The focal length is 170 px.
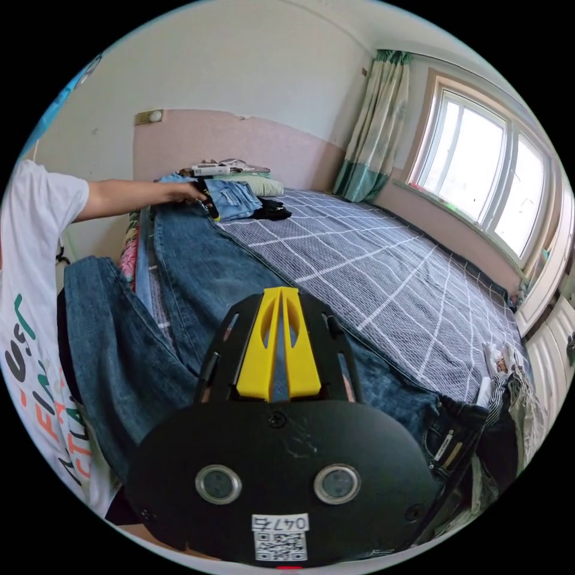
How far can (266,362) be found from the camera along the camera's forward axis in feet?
0.230

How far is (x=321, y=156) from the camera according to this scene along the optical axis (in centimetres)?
132.5

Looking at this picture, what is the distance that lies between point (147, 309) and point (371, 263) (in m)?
0.666

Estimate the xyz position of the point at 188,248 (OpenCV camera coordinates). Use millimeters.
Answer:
(-272, -116, 399)

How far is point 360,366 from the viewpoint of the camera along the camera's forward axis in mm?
267

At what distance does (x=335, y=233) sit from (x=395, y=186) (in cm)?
135.8

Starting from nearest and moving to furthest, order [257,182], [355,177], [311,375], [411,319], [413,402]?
[311,375]
[413,402]
[411,319]
[257,182]
[355,177]

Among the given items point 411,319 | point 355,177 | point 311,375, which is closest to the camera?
point 311,375

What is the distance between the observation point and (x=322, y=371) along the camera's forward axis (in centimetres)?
6.6

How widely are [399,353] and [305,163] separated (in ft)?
5.466

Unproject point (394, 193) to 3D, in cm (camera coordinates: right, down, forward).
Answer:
(108.5, -100.9, 135.8)

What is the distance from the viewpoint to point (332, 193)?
5.301 ft

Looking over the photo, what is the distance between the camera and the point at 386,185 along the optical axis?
54.68 inches

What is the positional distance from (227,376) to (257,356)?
1.6cm

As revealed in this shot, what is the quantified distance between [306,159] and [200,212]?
51.22 inches

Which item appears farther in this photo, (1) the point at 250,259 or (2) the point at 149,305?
(1) the point at 250,259

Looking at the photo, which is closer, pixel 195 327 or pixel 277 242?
pixel 195 327

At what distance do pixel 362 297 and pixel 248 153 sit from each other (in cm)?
131.3

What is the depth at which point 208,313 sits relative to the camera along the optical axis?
10.82 inches

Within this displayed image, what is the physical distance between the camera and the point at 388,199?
1.433 m

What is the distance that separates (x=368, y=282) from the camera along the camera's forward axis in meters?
0.479

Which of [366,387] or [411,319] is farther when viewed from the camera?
[411,319]

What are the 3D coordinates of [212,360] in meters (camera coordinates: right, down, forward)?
(-0.035, 0.032, 0.068)
